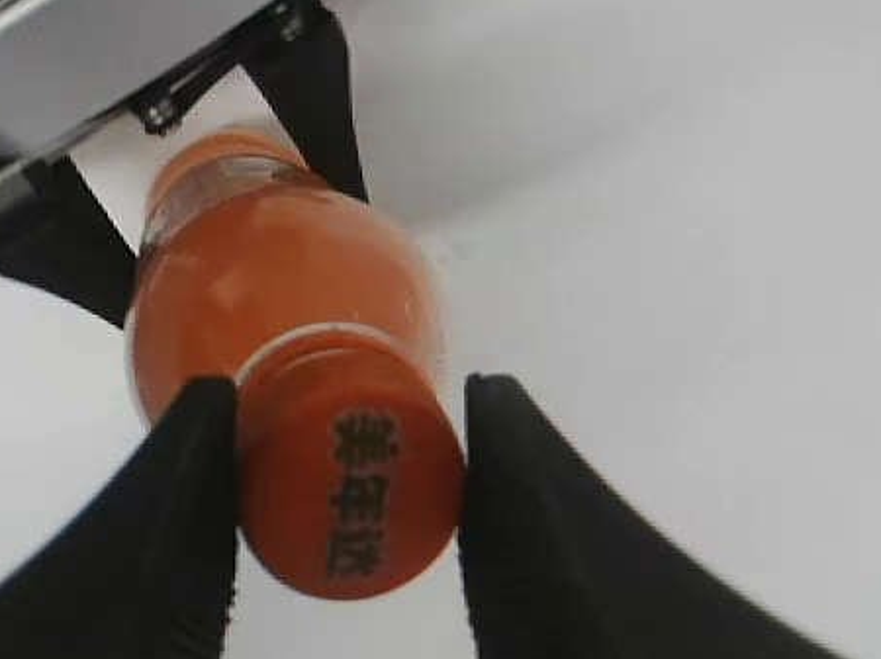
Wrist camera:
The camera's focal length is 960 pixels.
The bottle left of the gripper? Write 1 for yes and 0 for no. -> 1
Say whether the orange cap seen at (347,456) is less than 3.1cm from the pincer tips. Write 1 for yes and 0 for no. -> 1
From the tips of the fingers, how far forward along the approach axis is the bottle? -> 2.9cm
